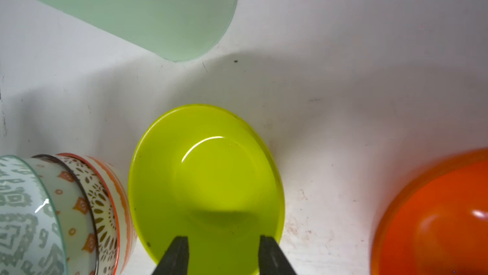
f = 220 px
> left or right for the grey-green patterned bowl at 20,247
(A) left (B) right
A
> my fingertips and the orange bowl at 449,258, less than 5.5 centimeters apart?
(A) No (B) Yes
A
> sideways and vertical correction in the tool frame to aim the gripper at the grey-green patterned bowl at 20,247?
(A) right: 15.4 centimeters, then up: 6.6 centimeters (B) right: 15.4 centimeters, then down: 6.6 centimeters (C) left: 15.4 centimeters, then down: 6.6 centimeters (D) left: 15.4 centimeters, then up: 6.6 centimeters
C
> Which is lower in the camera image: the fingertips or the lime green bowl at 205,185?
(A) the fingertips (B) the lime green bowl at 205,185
A
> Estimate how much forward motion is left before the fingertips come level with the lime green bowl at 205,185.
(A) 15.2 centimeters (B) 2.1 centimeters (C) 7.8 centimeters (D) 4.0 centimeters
C
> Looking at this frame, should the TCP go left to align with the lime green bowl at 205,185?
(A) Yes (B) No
A
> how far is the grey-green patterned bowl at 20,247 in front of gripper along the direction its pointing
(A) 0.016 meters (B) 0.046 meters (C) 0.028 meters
B
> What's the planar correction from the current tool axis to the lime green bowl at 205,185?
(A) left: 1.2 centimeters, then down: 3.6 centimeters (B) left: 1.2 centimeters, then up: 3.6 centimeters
A
